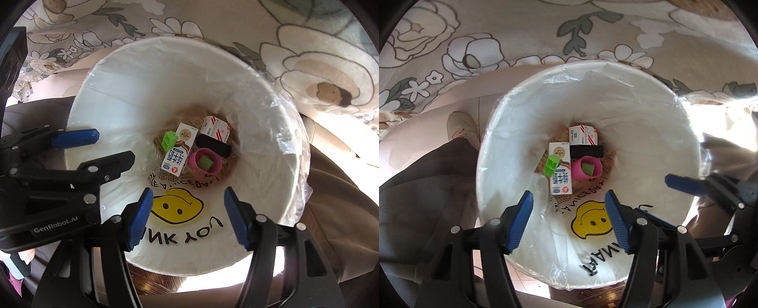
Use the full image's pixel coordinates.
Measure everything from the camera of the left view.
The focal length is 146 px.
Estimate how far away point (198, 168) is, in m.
0.328
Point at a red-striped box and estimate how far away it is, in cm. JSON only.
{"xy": [216, 129], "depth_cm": 30.5}
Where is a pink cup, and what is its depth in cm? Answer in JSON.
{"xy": [193, 161], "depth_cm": 32.7}
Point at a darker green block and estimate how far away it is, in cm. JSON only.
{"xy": [204, 162], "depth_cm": 32.8}
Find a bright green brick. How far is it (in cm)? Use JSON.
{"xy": [168, 140], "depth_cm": 31.1}
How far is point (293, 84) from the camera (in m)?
0.063
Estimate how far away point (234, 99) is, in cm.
13.2
